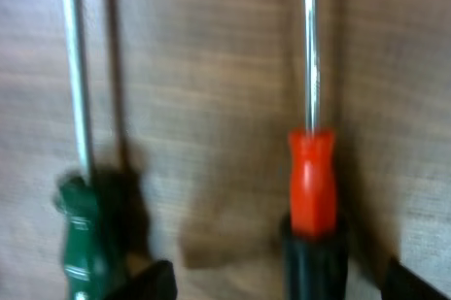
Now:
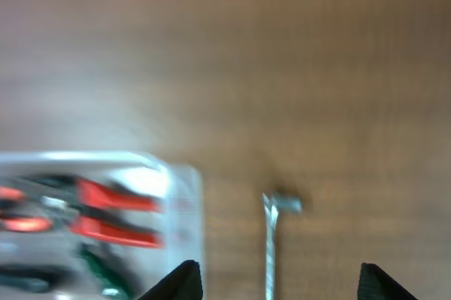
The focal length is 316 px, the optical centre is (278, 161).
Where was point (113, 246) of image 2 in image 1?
out of view
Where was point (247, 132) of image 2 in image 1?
out of view
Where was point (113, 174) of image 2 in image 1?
out of view
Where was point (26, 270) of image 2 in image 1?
out of view
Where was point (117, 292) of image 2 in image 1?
out of view
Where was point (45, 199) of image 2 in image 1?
out of view
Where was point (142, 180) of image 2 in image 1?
out of view
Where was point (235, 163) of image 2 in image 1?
out of view
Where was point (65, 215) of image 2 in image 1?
out of view
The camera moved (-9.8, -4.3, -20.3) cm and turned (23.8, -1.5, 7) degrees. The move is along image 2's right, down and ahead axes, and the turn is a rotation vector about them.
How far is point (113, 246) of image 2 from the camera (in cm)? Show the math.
In image 1: out of view, so can't triangulate
Depth ≈ 30.3 cm
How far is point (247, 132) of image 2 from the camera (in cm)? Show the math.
In image 1: out of view, so can't triangulate
Depth ≈ 29.0 cm
